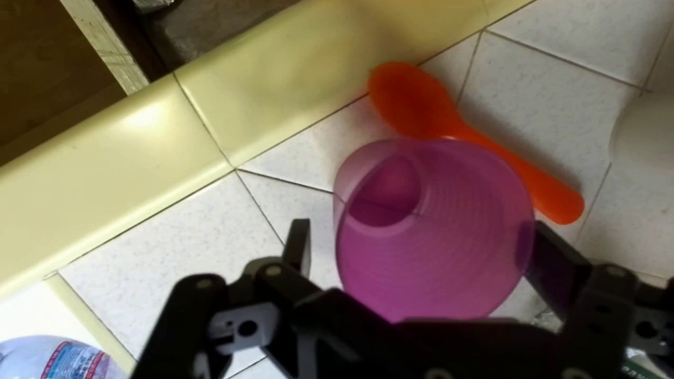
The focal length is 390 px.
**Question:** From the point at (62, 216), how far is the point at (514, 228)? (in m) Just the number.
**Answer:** 0.211

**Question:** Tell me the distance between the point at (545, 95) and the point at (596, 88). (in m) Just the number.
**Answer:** 0.031

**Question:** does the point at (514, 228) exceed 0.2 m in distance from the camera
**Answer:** no

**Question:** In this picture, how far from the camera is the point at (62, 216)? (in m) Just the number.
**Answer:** 0.191

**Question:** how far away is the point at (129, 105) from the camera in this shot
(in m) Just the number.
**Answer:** 0.184

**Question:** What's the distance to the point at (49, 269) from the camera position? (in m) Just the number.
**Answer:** 0.198

